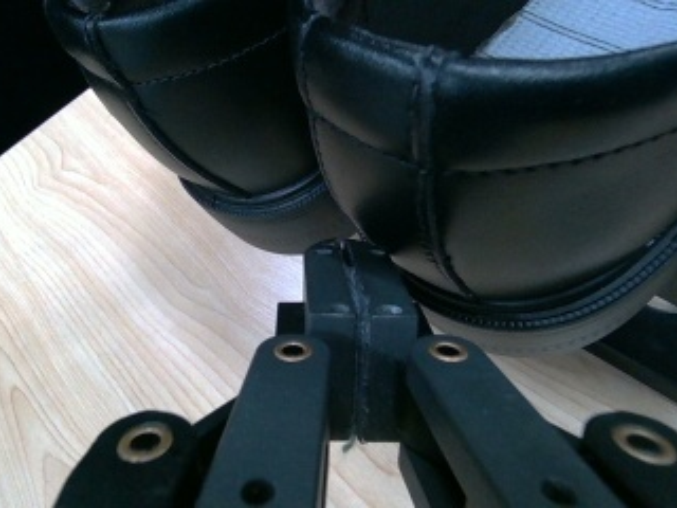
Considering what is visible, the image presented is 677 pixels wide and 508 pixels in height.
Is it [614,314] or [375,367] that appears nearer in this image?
[375,367]

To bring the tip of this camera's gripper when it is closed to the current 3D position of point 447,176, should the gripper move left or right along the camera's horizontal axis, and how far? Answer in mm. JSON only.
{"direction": "right", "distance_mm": 17}

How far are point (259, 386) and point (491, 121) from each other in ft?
0.166

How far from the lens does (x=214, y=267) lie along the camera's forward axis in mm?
295

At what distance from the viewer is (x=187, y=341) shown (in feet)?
0.883

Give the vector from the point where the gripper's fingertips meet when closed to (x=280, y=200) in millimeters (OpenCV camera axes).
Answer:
(-18, -24, 22)

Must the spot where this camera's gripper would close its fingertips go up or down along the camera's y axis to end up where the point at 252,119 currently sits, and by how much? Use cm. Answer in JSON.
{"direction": "up", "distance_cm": 4.2}

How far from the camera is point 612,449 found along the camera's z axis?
0.057m

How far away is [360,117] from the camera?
0.080m

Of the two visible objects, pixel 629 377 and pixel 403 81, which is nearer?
pixel 403 81

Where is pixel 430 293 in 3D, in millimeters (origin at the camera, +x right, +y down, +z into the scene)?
(19, 8, 95)

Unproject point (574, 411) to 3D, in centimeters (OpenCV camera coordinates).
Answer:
(10.2, 6.8, 20.6)

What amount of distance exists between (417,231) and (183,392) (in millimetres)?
206

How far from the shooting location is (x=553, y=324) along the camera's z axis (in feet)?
0.370

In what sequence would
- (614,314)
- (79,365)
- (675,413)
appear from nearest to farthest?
(614,314), (675,413), (79,365)

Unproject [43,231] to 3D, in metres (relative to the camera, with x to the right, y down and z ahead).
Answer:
(-0.241, -0.018, 0.356)

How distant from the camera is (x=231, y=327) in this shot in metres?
0.268

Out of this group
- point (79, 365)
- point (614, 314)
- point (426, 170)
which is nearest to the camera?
point (426, 170)

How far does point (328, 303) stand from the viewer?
0.276 feet

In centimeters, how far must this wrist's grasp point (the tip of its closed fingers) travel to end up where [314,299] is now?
2.8

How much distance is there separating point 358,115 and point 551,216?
1.49 inches

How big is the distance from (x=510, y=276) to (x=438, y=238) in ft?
0.065

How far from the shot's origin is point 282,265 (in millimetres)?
283

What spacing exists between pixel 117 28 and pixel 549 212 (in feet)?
0.295

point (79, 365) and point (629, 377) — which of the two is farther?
point (79, 365)

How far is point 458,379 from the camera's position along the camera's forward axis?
6.9cm

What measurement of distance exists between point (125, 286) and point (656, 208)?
29.8 cm
